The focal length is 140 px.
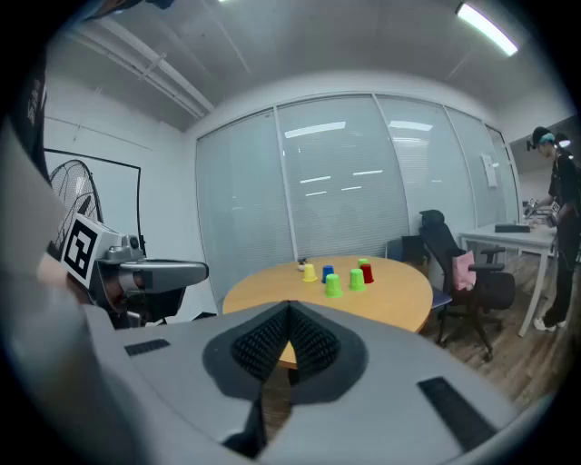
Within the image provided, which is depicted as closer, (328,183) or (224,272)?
(328,183)

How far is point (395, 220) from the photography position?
1.072 metres

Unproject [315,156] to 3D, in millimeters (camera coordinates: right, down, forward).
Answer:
(217, -702, 1171)

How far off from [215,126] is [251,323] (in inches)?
80.25

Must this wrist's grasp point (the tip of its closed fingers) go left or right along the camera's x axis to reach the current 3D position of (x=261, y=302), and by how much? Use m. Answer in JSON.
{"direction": "left", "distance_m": 0.116}

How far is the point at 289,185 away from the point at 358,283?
101.3 centimetres

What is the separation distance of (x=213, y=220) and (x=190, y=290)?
0.818 metres

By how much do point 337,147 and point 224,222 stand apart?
1.341 m

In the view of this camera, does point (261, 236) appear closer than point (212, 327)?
No

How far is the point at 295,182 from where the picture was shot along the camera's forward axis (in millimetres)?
1218

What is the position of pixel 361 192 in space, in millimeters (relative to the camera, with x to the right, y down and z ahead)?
(618, -348, 1117)

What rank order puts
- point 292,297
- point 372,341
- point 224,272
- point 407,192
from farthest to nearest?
point 224,272, point 407,192, point 292,297, point 372,341

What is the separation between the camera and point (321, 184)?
3.864 ft

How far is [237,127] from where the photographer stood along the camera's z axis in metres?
1.284

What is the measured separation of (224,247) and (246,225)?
1.170 feet

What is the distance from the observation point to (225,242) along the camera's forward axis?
4.480 feet

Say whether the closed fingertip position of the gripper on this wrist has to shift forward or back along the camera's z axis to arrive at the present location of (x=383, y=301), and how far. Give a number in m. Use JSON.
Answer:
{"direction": "forward", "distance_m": 0.281}

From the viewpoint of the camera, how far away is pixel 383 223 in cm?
109.5

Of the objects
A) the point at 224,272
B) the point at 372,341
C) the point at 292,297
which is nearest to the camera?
the point at 372,341

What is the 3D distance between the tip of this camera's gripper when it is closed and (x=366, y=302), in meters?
0.443

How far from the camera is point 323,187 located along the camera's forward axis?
46.31 inches

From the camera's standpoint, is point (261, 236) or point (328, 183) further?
point (261, 236)

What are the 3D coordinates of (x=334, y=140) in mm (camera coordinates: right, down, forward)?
(402, -872, 1129)

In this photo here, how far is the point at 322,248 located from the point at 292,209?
445 millimetres

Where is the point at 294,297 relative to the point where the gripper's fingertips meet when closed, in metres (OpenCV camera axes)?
(0.017, 0.216, 0.426)

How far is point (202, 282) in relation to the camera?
137.0 cm

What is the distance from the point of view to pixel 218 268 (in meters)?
1.402
